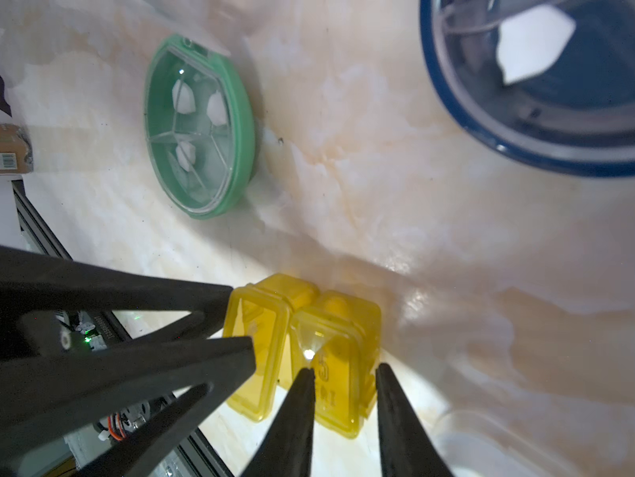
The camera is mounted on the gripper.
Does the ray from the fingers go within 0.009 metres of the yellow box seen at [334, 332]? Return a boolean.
false

